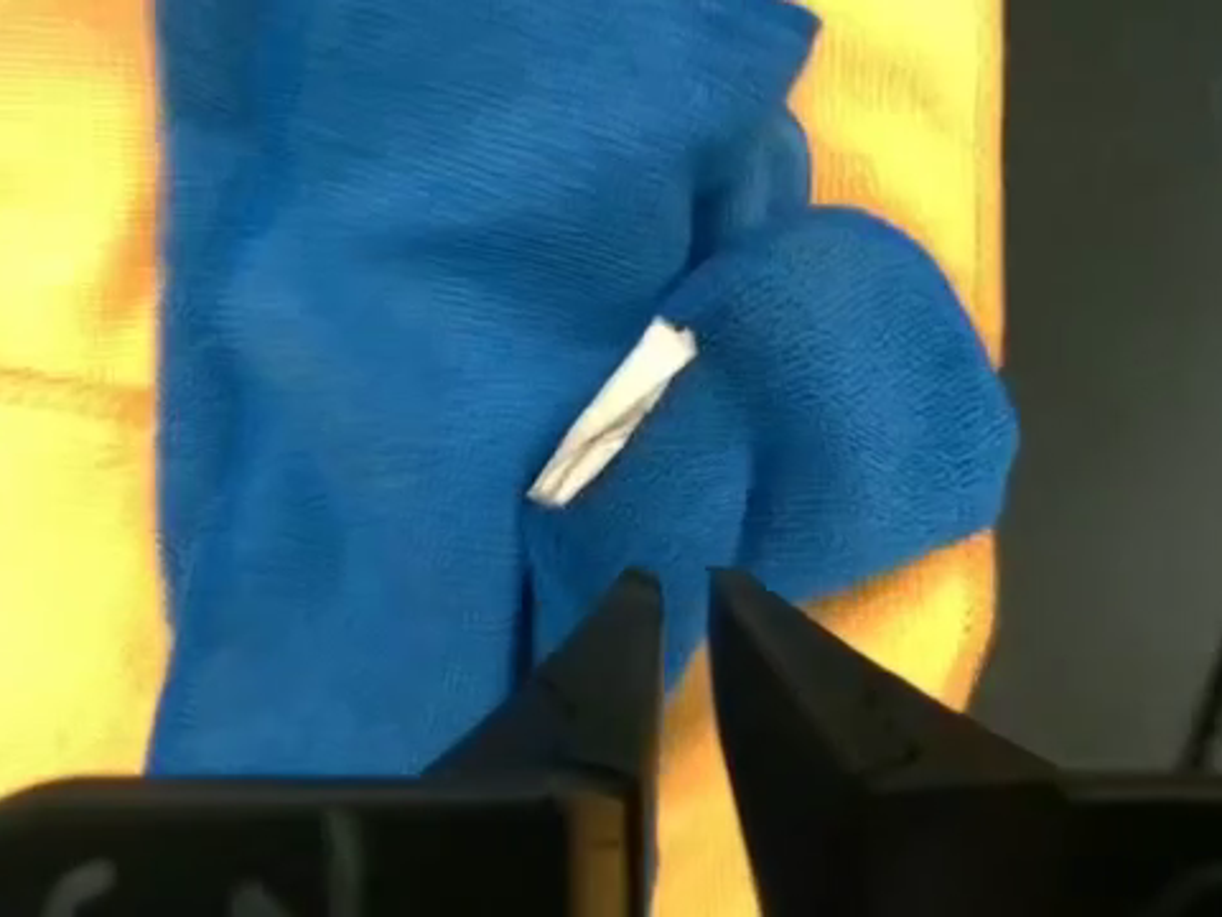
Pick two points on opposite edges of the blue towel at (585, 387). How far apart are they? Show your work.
Actual span: about 14.8 cm
Edges: (161, 387), (999, 387)
Span in pixels = 999 - 161 = 838 px
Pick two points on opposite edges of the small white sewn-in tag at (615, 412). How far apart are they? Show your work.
Actual span: about 3.8 cm
Edges: (545, 502), (680, 330)
Span in pixels = sqrt((680 - 545)^2 + (502 - 330)^2) = 219 px
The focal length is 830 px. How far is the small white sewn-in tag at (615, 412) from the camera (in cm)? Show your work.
Distance = focal length * actual span / span in pixels = 830 * 3.8 / 219 = 14.4 cm
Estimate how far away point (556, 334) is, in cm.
14.1
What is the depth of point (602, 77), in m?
0.130
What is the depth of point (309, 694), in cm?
14.0
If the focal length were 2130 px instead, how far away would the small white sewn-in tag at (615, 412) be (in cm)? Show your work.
Distance = focal length * actual span / span in pixels = 2130 * 3.8 / 219 = 37.0 cm
